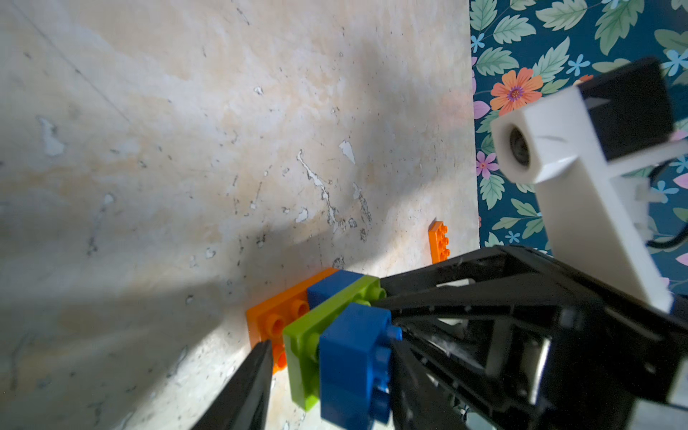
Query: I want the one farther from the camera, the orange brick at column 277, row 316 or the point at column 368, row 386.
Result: the orange brick at column 277, row 316
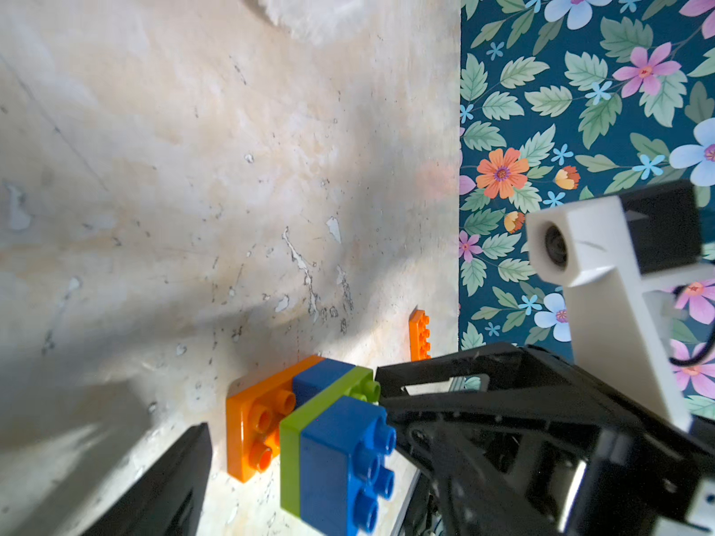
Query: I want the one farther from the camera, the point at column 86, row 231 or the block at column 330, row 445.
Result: the block at column 330, row 445
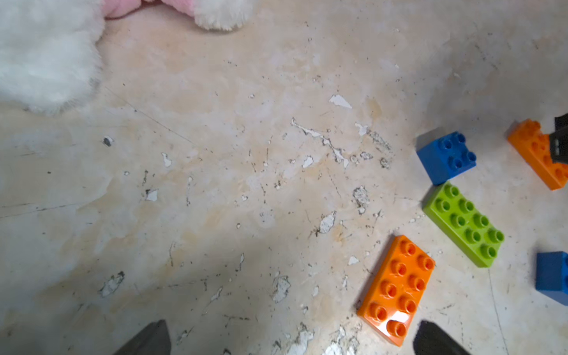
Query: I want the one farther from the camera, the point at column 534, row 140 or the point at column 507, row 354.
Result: the point at column 534, row 140
